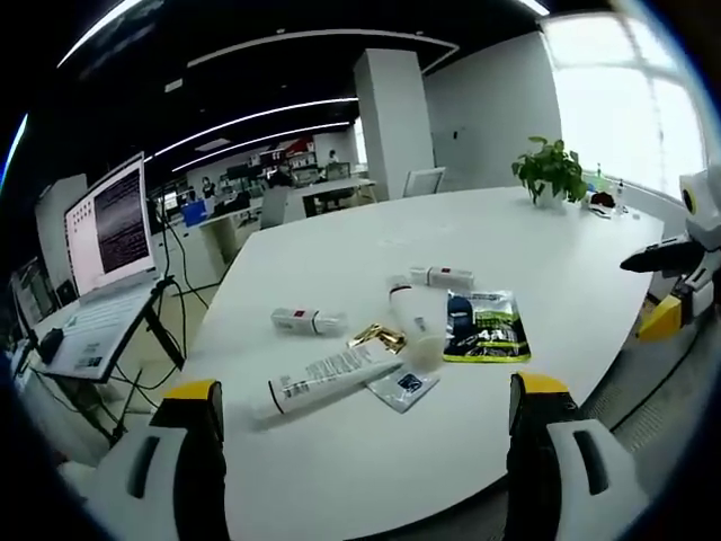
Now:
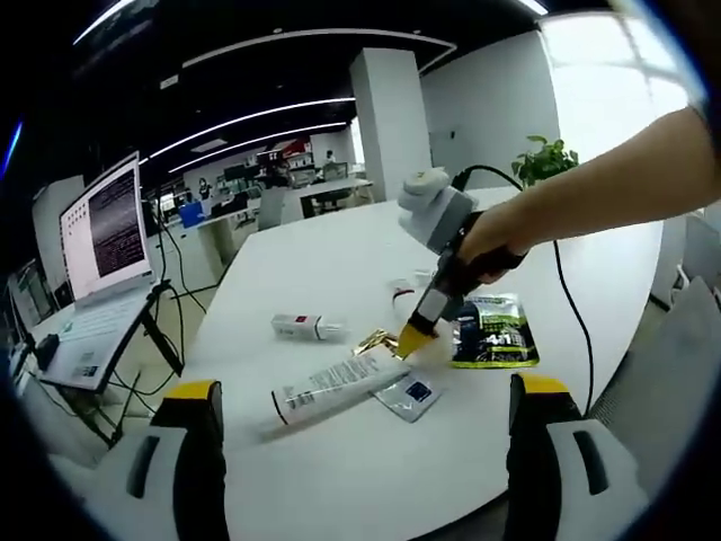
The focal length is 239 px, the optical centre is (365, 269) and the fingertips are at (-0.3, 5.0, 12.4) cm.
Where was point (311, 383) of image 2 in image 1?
[306, 374]
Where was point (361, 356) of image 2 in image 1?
[355, 349]
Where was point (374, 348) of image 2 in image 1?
[369, 342]
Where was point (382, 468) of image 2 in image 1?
[373, 456]
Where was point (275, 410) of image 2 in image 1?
[271, 399]
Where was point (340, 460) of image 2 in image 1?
[333, 448]
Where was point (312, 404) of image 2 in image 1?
[307, 393]
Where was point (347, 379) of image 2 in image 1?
[341, 370]
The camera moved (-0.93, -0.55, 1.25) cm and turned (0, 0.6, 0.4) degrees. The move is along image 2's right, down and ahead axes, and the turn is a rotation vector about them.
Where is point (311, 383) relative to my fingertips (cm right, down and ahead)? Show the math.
In image 1: (306, 374)
Lens distortion: small
Corrected for the turn = (306, 374) rotated by (0, -0.6, -0.4) degrees = (304, 375)
Disparity in y = 375 - 383 = -8 px, too small to triangulate
Depth by eye: about 23.6 cm
Right of the camera: about -6.0 cm
Down from the camera: about 12.5 cm
Offset = (right, down, depth) - fingertips = (-6.0, 12.5, 23.6) - (-0.3, 5.0, 12.4) = (-5.7, 7.5, 11.2) cm
Would the fingertips close on that exact spot? no
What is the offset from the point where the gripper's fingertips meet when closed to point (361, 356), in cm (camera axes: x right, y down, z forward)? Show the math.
In image 1: (355, 349)
Lens distortion: small
Corrected for the turn = (355, 349) rotated by (0, -0.6, -0.4) degrees = (353, 349)
Disparity in x = 353 - 361 = -8 px, too small to triangulate
Depth by eye: about 28.1 cm
Right of the camera: about -0.6 cm
Down from the camera: about 10.8 cm
Offset = (right, down, depth) - fingertips = (-0.6, 10.8, 28.1) - (-0.3, 5.0, 12.4) = (-0.3, 5.8, 15.7) cm
Would the fingertips close on that exact spot? no
